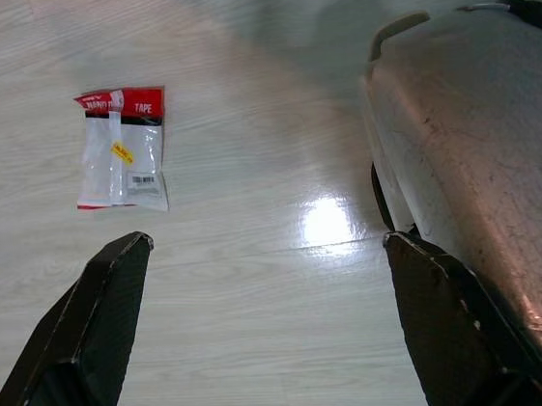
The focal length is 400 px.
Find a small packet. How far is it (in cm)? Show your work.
Pixel: (123, 151)
Endpoints: (119, 89), (122, 205)
Span in pixels = √((122 - 119)² + (205 - 89)²) = 116 px
True span ≈ 15.5 cm
Distance = focal length · true span / span in pixels = 400 · 15.5 / 116 = 53.4 cm
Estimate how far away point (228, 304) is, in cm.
56.8
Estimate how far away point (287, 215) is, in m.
0.523
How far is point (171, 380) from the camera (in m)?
0.619
